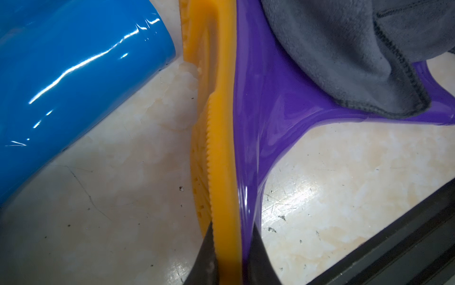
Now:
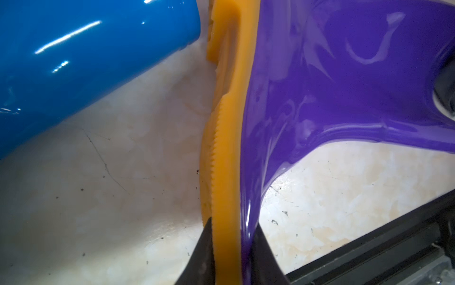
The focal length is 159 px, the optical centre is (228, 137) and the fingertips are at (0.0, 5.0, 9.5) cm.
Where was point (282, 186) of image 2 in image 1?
[273, 189]
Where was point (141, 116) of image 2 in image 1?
[119, 145]
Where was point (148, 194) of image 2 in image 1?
[133, 220]
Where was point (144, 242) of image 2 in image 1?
[133, 273]
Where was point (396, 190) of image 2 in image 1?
[407, 171]
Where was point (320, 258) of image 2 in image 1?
[335, 266]
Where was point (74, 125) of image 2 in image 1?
[59, 164]
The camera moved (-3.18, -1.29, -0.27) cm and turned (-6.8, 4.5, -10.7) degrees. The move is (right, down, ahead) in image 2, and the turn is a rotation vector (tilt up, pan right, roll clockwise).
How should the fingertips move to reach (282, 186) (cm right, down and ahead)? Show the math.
In image 1: (273, 189)
Lens distortion: small
Without the rotation = (273, 189) rotated by (6.8, -4.5, 10.7) degrees = (250, 174)
Disparity in x = 250 − 282 = -32 px
Pixels from centre = 250 − 228 = 22 px
Depth = (focal length × move right − pixels from centre × move ahead) / disparity = (159 × (-3.18) − 22 × (-0.27)) / (-32) = (-505.62 − (-5.94)) / (-32) = -499.68 / (-32) = 15.6 cm
Right of the camera ≈ 5.2 cm
Down from the camera ≈ 4.5 cm
Offset = (right, down, depth) − fingertips = (5.2, 4.5, 15.6) − (0.0, 5.0, 9.5) = (5.2, -0.5, 6.1) cm
Would closing now pinch that exact spot? no
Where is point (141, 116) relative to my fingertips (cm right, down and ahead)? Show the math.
In image 1: (119, 145)
Lens distortion: small
Without the rotation = (119, 145) rotated by (6.8, -4.5, 10.7) degrees = (101, 103)
Disparity in x = 101 − 141 = -40 px
Pixels from centre = 101 − 228 = -127 px
Depth = (focal length × move right − pixels from centre × move ahead) / disparity = (159 × (-3.18) − (-127) × (-0.27)) / (-40) = (-505.62 − 34.29) / (-40) = -539.91 / (-40) = 13.5 cm
Right of the camera ≈ -7.4 cm
Down from the camera ≈ -1.6 cm
Offset = (right, down, depth) − fingertips = (-7.4, -1.6, 13.5) − (0.0, 5.0, 9.5) = (-7.4, -6.6, 4.0) cm
Would closing now pinch that exact spot? no
